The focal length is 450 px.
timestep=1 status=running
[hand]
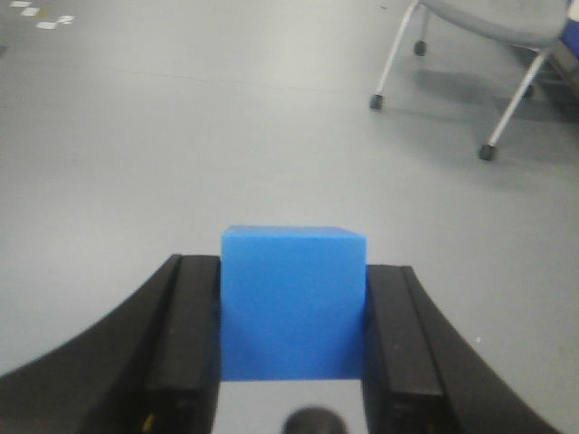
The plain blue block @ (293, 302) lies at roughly 0.13m from the camera.
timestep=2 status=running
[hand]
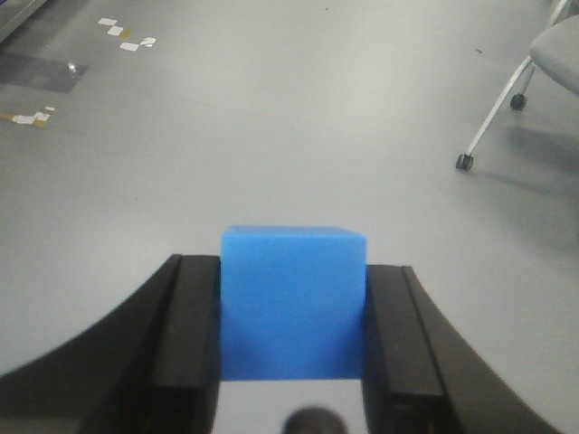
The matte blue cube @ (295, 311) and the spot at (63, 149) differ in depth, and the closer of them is the matte blue cube @ (295, 311).
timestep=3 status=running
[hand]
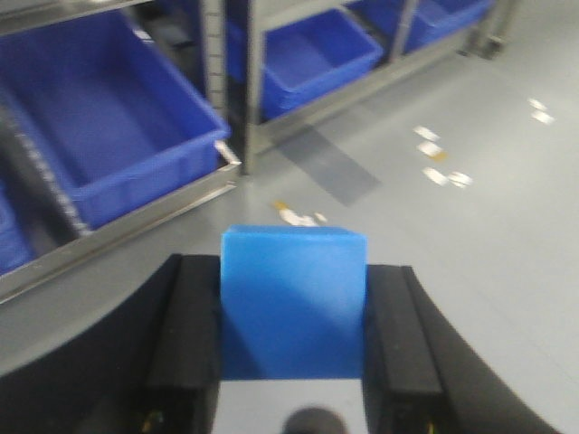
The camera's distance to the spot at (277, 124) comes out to 1.30m.
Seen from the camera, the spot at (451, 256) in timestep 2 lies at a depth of 1.30m.
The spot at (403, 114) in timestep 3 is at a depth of 1.68m.
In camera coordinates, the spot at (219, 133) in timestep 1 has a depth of 1.55m.
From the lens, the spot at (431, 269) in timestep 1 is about 1.30m away.
